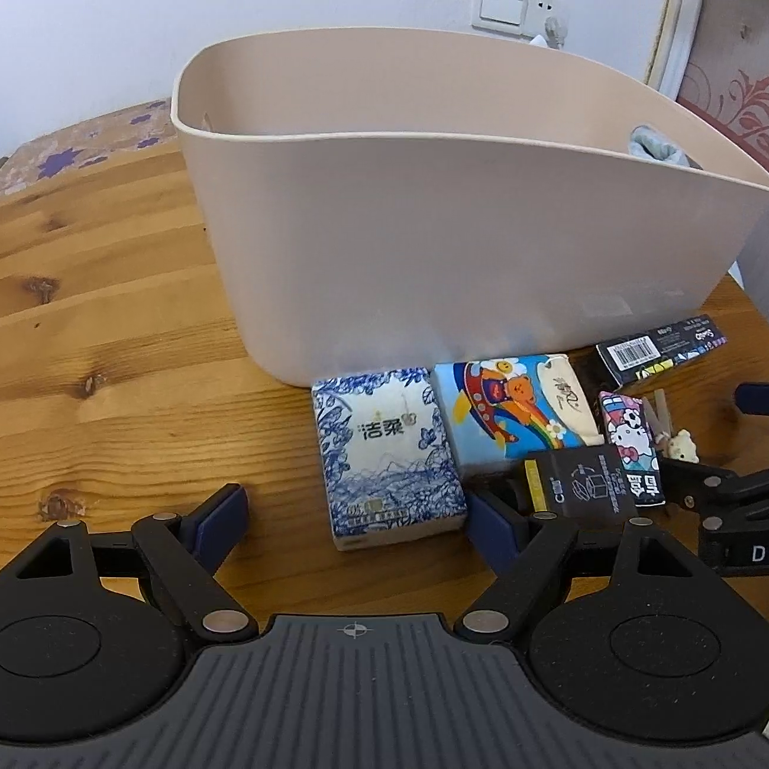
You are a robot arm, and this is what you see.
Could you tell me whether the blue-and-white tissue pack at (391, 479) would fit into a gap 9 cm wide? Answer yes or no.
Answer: Yes.
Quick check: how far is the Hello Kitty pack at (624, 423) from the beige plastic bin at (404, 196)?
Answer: It's about 13.1 cm.
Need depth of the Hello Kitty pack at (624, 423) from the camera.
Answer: Approximately 16.0 cm.
